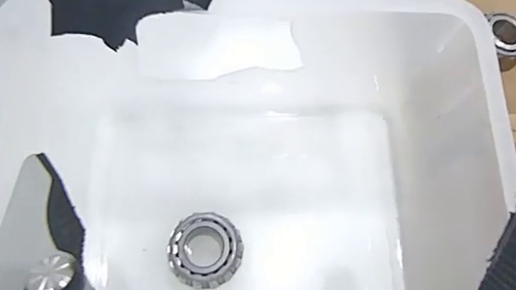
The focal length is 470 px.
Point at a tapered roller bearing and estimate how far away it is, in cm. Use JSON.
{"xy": [207, 250], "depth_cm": 23.3}
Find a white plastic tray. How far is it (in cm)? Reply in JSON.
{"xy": [238, 2], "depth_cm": 18.4}
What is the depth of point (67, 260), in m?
0.087
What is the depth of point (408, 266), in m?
0.244
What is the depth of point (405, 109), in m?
0.261
